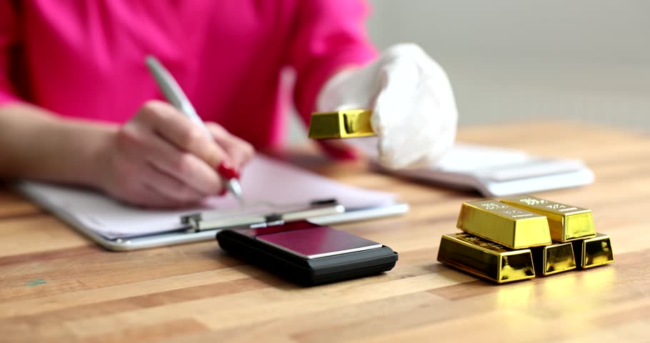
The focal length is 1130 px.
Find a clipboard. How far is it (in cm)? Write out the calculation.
Location: (223, 210)
Edge pixels: (18, 190), (406, 204)
Size in pixels = √((406 - 18)² + (204 - 190)²) = 388 px
Physical size ≈ 27.9 cm
Depth = focal length · physical size / size in pixels = 1130 · 27.9 / 388 = 81.3 cm
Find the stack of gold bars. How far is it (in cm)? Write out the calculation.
Location: (523, 239)
Edge pixels: (441, 241), (609, 239)
Size in pixels = √((609 - 441)² + (241 - 239)²) = 168 px
Physical size ≈ 9.9 cm
Depth = focal length · physical size / size in pixels = 1130 · 9.9 / 168 = 66.6 cm
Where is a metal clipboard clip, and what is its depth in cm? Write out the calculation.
Location: (259, 215)
Edge pixels: (181, 222), (343, 206)
Size in pixels = √((343 - 181)² + (222 - 206)²) = 163 px
Physical size ≈ 11.2 cm
Depth = focal length · physical size / size in pixels = 1130 · 11.2 / 163 = 77.6 cm
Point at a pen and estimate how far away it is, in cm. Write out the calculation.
Location: (192, 114)
Edge pixels: (149, 56), (242, 203)
Size in pixels = √((242 - 149)² + (203 - 56)²) = 174 px
Physical size ≈ 13.4 cm
Depth = focal length · physical size / size in pixels = 1130 · 13.4 / 174 = 87.0 cm
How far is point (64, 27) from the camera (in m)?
1.009
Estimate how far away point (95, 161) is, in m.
0.873
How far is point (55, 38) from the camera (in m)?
1.009
